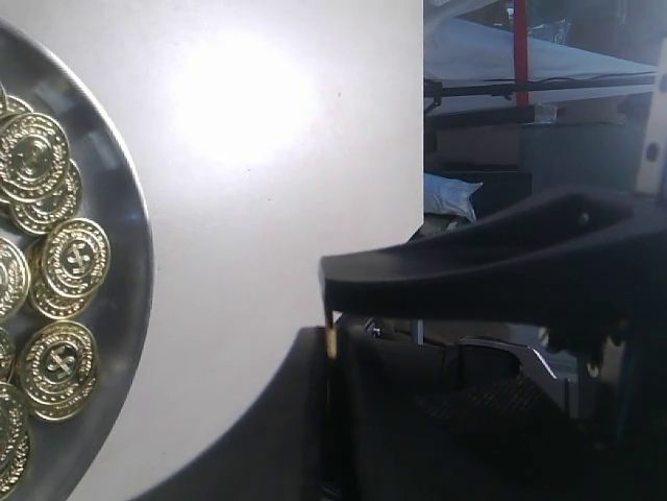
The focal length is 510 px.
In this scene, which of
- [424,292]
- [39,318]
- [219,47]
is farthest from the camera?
[219,47]

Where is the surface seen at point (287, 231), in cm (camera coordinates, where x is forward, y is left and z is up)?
(41.1, 3.6, -0.3)

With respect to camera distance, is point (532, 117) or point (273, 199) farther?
point (532, 117)

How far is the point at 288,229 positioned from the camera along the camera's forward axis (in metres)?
0.412

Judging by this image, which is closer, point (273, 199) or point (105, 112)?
point (105, 112)

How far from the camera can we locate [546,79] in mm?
1908

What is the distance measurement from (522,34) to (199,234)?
6.356 feet

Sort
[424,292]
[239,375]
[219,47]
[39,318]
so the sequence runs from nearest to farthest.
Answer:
1. [424,292]
2. [39,318]
3. [219,47]
4. [239,375]

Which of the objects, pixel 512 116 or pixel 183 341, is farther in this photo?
pixel 512 116

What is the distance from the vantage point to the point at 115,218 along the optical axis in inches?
9.22

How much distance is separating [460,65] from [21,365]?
2052 millimetres

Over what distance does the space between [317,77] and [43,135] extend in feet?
0.948

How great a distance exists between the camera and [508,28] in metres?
1.939

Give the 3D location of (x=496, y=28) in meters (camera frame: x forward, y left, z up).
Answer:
(1.957, -0.624, 0.750)

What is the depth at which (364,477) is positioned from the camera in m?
0.064

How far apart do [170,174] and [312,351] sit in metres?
0.207

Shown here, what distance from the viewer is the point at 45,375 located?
0.686 feet

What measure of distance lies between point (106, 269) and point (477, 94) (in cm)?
198.3

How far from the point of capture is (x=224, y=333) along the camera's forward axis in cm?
33.5

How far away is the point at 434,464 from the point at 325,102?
0.430m

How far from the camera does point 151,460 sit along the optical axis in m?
0.278

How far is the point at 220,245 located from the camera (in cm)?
32.8

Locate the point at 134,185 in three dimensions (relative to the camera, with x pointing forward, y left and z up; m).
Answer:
(0.237, 0.090, 0.019)
